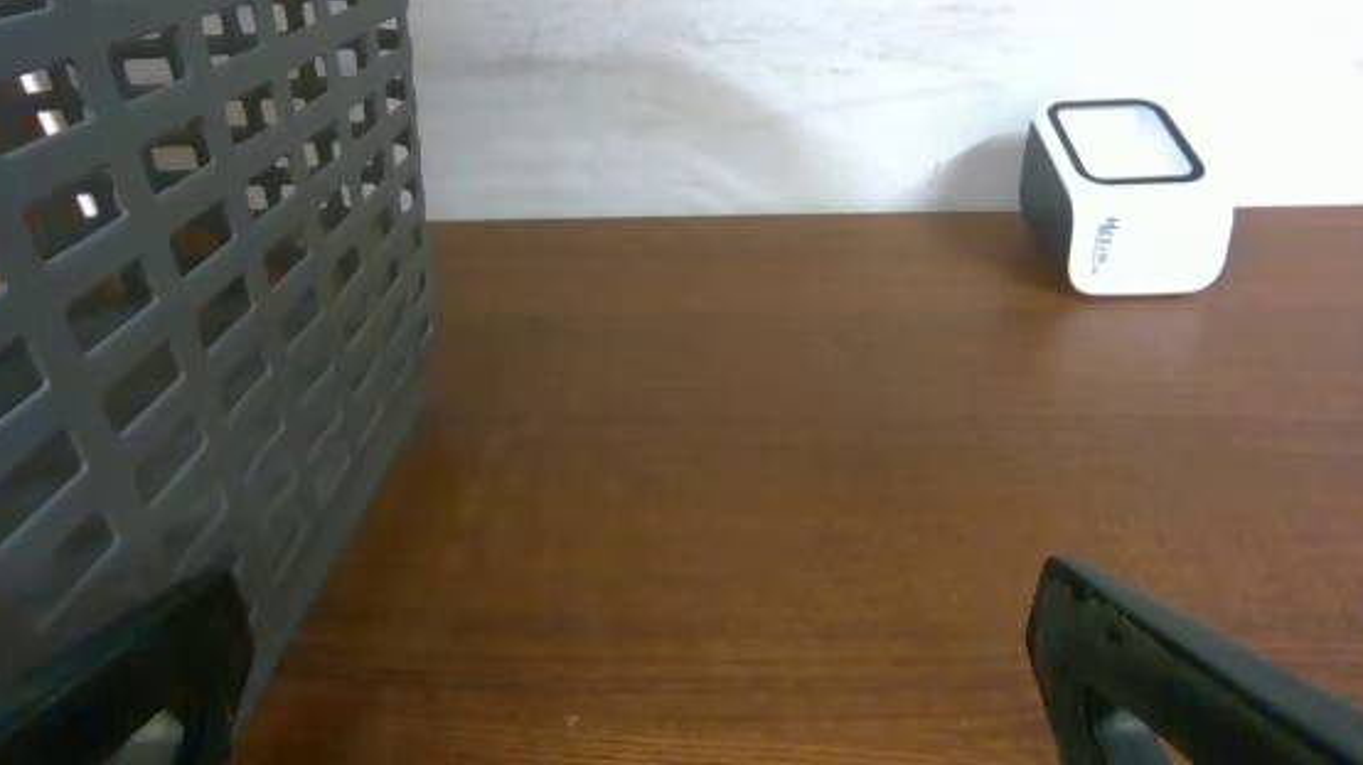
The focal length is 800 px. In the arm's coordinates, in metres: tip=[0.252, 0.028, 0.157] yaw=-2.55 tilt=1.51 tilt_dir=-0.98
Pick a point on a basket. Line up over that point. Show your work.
Basket: at (126, 301)
Going straight down, the gripper lands: below the image
Gap right in the image ≈ -0.126 m
Gap up in the image ≈ 0.104 m
Image right, in the arm's axes = (cos(yaw), sin(yaw)) = (cos(-2.55), sin(-2.55)) = (-0.830, -0.558)
Image up, in the arm's axes = (-sin(yaw), cos(yaw)) = (0.558, -0.830)
Move = gap right × image right + gap up × image up = -0.126 × (-0.830, -0.558) + 0.104 × (0.558, -0.830) = (0.163, -0.016) m
Target = tip + move = (0.252, 0.028) + (0.163, -0.016) = (0.415, 0.012) m
Distance to move = √(0.163² + (-0.016)²) = 0.164 m
Lined up already (within 0.02 m)? 0.164 ≥ 0.02, so no
